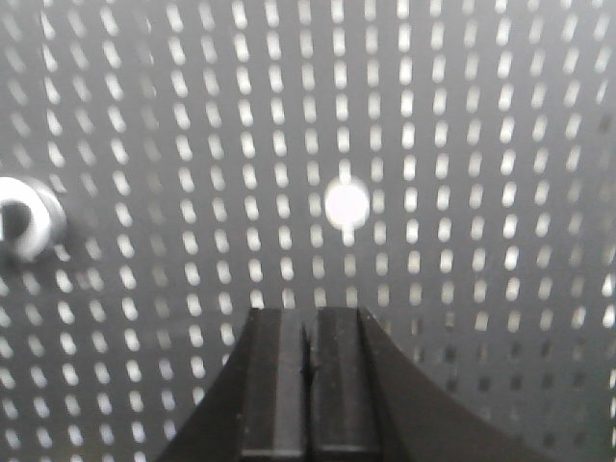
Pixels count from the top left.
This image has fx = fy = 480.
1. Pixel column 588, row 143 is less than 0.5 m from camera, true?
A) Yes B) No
A
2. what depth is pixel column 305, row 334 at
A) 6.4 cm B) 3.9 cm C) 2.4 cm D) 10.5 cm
D
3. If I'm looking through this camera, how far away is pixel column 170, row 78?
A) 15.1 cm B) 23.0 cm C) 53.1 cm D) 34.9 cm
B
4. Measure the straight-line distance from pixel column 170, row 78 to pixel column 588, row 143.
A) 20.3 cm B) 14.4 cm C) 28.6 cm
A
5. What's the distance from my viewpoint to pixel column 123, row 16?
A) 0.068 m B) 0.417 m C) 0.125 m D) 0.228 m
D
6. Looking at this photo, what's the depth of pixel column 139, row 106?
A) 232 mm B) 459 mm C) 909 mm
A
